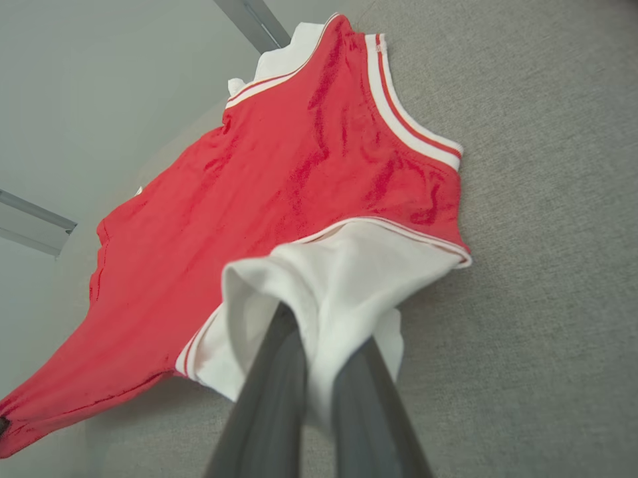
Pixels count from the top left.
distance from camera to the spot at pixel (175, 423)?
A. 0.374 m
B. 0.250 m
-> B
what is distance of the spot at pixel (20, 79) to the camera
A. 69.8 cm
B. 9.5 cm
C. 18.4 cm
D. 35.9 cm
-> A
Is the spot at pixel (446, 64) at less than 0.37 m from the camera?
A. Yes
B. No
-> A
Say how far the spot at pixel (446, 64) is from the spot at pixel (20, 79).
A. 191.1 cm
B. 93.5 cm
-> B
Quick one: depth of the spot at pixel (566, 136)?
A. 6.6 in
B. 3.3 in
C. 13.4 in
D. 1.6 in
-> A
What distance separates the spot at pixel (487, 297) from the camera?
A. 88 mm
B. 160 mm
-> B
